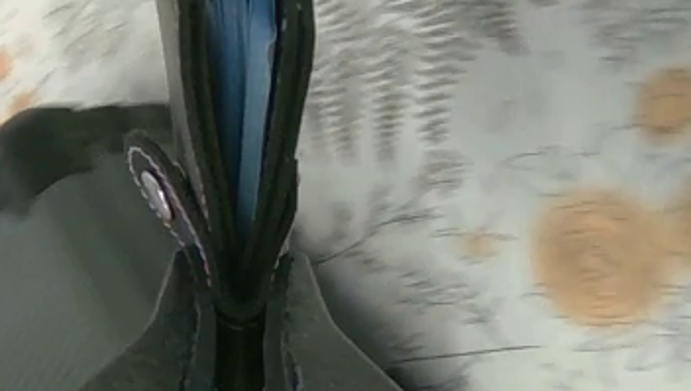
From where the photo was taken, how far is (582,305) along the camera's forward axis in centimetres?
29.3

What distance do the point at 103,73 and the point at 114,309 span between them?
18.6 centimetres

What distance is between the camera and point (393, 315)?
33.7 centimetres

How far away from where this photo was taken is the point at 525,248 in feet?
0.993

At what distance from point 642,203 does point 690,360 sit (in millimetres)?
50

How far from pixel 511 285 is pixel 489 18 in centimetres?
9.3

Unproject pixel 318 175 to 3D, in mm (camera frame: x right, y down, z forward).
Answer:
(-12, -8, 352)

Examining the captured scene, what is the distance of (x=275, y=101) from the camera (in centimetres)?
11.6

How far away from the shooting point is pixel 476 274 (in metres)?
0.315

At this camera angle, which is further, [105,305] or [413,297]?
[413,297]

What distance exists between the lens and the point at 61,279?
294mm

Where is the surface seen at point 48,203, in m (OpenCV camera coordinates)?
(-0.108, 0.003, 0.297)

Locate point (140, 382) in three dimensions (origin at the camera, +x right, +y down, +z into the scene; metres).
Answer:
(-0.021, 0.019, 0.086)

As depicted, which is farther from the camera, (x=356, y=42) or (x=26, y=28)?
(x=26, y=28)

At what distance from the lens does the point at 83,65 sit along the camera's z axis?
43.7 cm

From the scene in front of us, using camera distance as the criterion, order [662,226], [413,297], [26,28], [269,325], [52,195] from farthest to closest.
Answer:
1. [26,28]
2. [413,297]
3. [52,195]
4. [662,226]
5. [269,325]

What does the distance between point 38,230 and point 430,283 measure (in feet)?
0.483

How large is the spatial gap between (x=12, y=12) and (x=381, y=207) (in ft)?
0.885

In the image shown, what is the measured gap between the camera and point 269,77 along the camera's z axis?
0.386 ft

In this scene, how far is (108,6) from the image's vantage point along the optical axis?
418 millimetres

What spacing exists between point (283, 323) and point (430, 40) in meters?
0.224

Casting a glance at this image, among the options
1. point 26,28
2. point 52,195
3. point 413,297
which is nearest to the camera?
point 52,195

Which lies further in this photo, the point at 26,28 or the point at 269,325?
the point at 26,28
